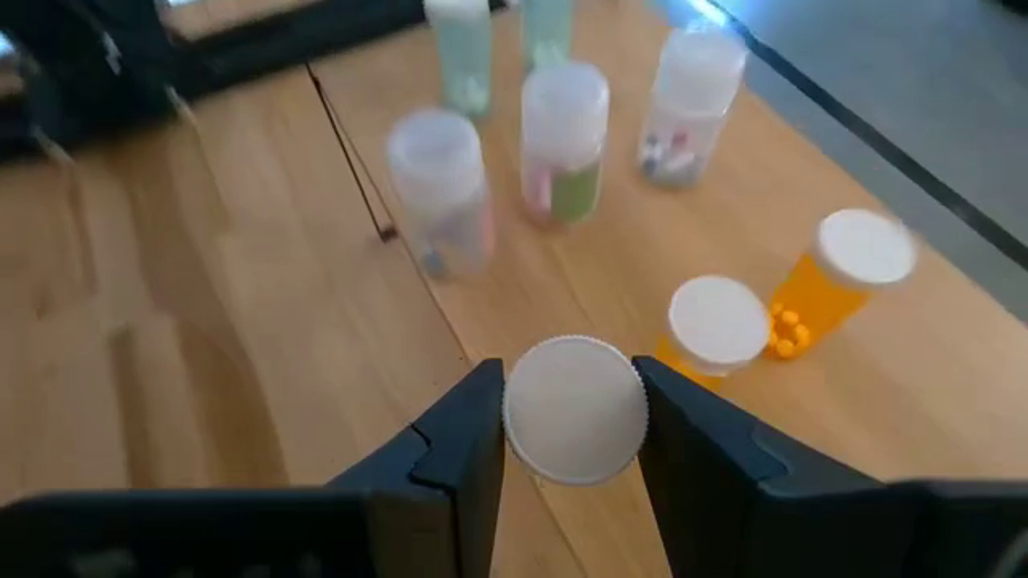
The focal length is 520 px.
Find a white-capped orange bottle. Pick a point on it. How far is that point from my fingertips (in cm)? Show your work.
Where the fingertips would meet: at (574, 378), depth ~ 10.9 cm
White-capped orange bottle: at (577, 408), depth ~ 9.0 cm
Ahead = object depth - fingertip depth = 9.0 - 10.9 = -1.9 cm
Right of the fingertips ~ -0.1 cm
Down from the fingertips ~ 0.2 cm
Distance = sqrt(ahead**2 + right**2 + down**2) = sqrt((-1.9)**2 + (-0.1)**2 + 0.2**2) = 1.9 cm
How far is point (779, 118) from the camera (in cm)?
25.6
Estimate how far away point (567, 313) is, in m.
0.206
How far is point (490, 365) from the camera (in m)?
0.102
